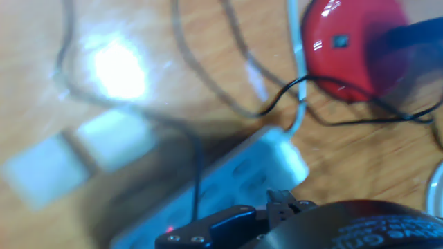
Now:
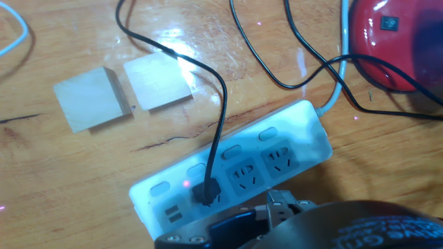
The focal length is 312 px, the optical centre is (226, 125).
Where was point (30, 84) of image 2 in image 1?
out of view
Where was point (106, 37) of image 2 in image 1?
[48, 95]
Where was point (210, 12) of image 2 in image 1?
[160, 52]
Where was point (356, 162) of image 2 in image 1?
[328, 176]
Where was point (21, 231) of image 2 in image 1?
out of view
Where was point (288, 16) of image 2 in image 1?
[241, 44]
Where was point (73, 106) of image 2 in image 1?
[28, 188]
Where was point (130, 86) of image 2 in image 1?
[87, 145]
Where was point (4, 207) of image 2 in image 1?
out of view
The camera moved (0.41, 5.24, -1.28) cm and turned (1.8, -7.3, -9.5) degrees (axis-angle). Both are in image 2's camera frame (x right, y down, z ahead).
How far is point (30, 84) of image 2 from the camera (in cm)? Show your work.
In image 1: out of view, so can't triangulate
Estimated depth ≈ 32.9 cm
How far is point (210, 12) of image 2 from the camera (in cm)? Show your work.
In image 1: (160, 52)
Lens distortion: small
With the camera's turn undone = (160, 52) rotated by (-1.8, 7.3, 9.5) degrees = (213, 57)
Parallax in y = 57 - 12 = 45 px
Pixels from centre = 57 - 125 = -68 px
Depth = (focal length * move down - pixels from centre * move ahead) / parallax = (312 * 5.24 - (-68) * (-1.28)) / 45 = (1634.88 - 87.04) / 45 = 1547.84 / 45 = 34.4 cm
